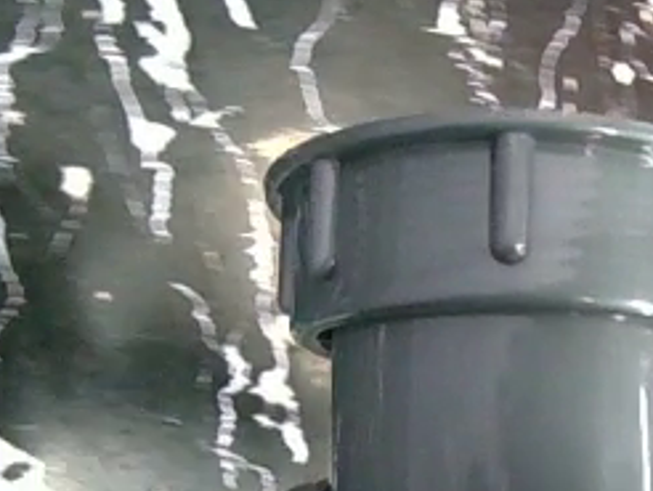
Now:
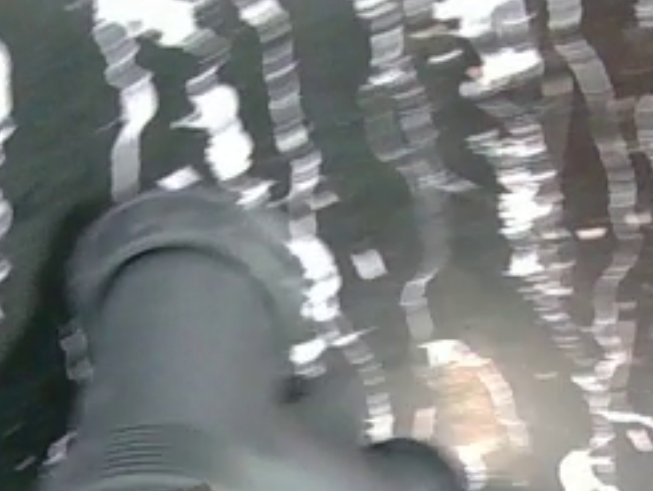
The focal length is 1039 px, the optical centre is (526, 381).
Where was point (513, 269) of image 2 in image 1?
[441, 24]
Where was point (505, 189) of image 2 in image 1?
out of view
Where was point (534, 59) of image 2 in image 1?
out of view
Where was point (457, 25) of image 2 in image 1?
out of view
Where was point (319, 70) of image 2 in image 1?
out of view
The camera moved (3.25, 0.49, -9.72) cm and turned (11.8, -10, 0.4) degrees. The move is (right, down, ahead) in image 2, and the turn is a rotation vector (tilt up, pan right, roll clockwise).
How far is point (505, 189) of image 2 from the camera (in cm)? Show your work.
Same point in image 1: out of view, so can't triangulate
Estimated depth ≈ 40.7 cm
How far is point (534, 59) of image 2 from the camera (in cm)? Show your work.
Same point in image 1: out of view, so can't triangulate
Estimated depth ≈ 41.7 cm
